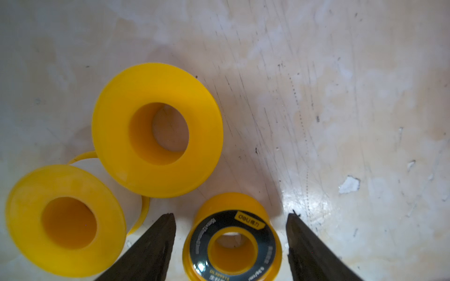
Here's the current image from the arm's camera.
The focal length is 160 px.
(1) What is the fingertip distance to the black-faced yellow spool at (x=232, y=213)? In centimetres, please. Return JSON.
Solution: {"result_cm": 1.8}
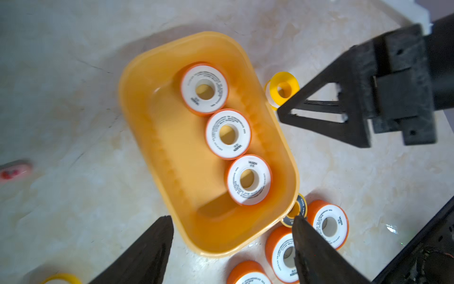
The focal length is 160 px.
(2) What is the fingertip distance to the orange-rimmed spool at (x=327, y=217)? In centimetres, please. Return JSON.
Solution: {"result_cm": 24.4}
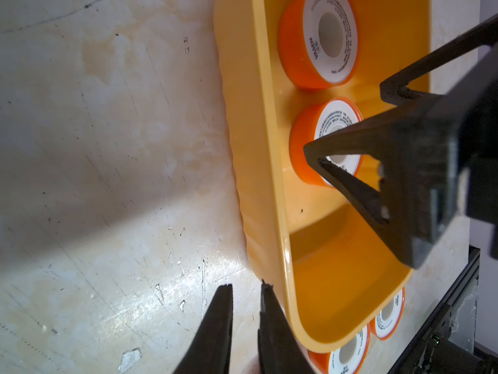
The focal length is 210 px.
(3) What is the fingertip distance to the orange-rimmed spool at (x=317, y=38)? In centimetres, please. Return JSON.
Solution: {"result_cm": 16.8}
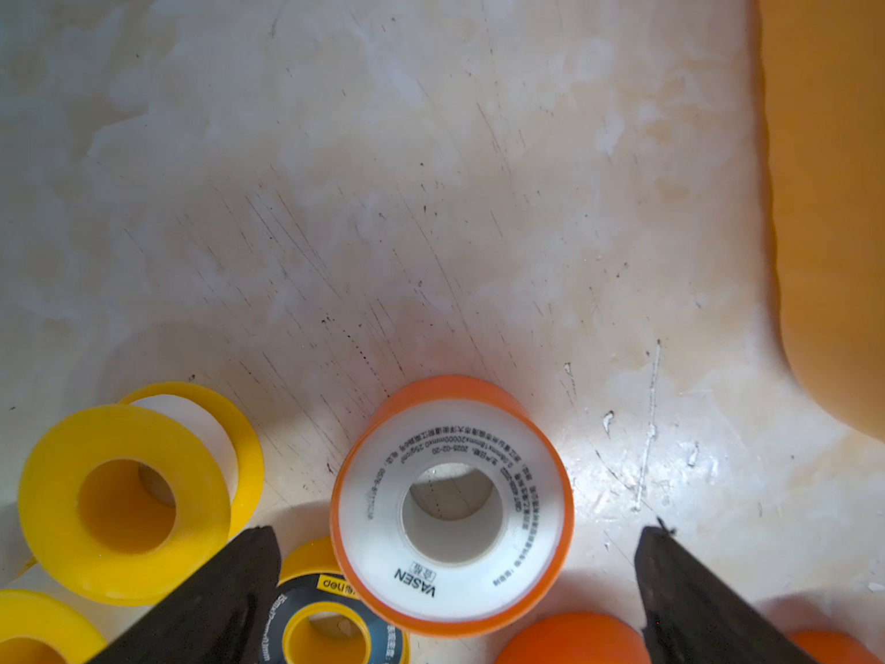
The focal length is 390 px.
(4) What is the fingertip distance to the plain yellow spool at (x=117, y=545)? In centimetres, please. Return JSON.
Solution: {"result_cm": 9.6}
